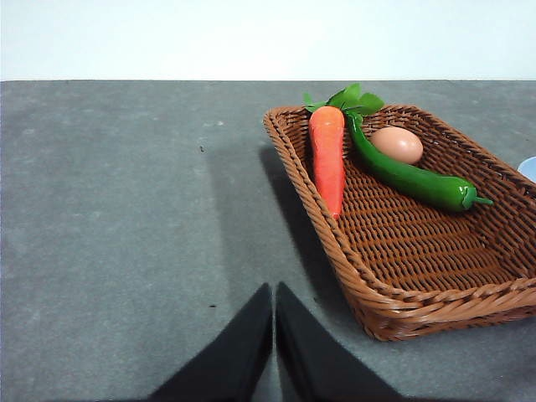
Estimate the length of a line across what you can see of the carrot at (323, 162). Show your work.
True span ≈ 2.8 cm
Edges: (313, 162), (342, 162)
Apparent span = 342 − 313 = 29 px
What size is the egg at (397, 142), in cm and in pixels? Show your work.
True span ≈ 5.7 cm
Edges: (375, 131), (421, 155)
Apparent span = √((421 − 375)² + (155 − 131)²) = 52 px
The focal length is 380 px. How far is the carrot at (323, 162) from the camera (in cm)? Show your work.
Distance from the camera = focal length × true span / apparent span = 380 × 2.8 / 29 = 36.7 cm
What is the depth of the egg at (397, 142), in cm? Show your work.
Distance from the camera = focal length × true span / apparent span = 380 × 5.7 / 52 = 41.7 cm
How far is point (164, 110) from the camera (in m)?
0.573
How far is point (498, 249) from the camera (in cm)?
31.7
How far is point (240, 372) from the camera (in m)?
0.074
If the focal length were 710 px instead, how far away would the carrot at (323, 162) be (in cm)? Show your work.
Distance from the camera = focal length × true span / apparent span = 710 × 2.8 / 29 = 68.6 cm
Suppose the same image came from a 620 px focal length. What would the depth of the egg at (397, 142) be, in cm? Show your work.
Distance from the camera = focal length × true span / apparent span = 620 × 5.7 / 52 = 68.0 cm
